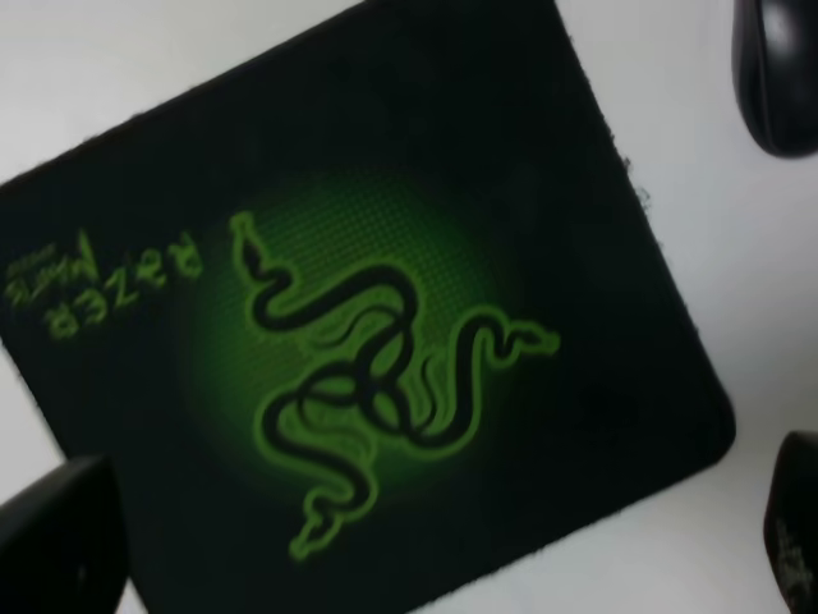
the black mouse alignment move from the tool axis ... right: 0.145 metres / up: 0.056 metres
viewer distance to the black mouse ... 0.319 metres
